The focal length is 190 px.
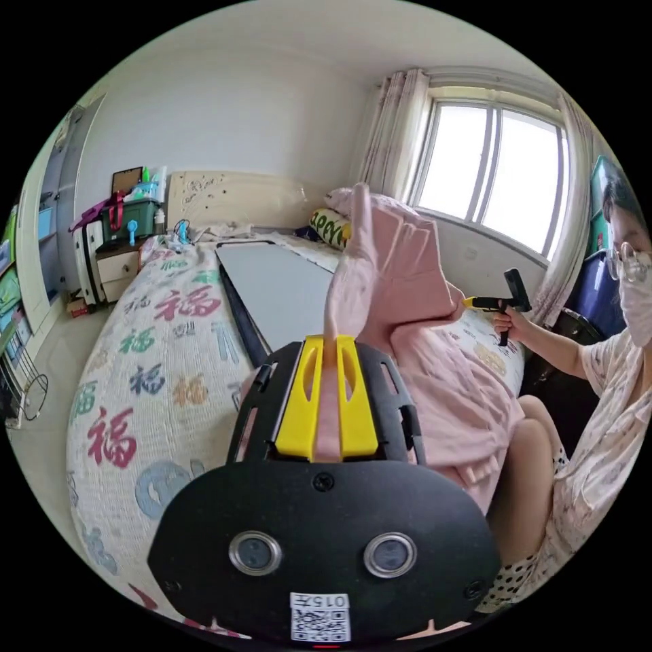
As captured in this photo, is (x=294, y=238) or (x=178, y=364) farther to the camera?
(x=294, y=238)

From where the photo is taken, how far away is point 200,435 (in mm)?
319

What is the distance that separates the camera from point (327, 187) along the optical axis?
2669 millimetres

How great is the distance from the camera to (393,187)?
211.4 centimetres

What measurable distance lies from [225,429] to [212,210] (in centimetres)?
282.5

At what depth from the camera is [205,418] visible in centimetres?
35.1

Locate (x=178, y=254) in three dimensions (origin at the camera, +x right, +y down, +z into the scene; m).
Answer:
(-1.300, -0.680, 1.272)

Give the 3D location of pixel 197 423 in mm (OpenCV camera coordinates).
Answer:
(-290, 202, 337)

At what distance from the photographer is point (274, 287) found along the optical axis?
2.973ft

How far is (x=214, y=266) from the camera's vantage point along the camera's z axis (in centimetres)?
110.1

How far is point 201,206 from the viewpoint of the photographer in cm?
187.3

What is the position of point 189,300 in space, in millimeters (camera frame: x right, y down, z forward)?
(-633, -147, 729)

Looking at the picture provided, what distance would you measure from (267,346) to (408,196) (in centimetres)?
305.2

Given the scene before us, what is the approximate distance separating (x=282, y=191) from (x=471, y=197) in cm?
265.0

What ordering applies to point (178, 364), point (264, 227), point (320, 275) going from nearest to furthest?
point (178, 364)
point (320, 275)
point (264, 227)

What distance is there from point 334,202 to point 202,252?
5.884 feet

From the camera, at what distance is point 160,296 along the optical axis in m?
0.71

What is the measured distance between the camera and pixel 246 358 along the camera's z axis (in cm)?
52.5

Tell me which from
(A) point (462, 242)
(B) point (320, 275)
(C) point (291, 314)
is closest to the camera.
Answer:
(C) point (291, 314)

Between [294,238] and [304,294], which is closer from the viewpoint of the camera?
[304,294]

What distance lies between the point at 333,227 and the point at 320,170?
136.3cm

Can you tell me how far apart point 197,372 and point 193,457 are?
0.759 feet
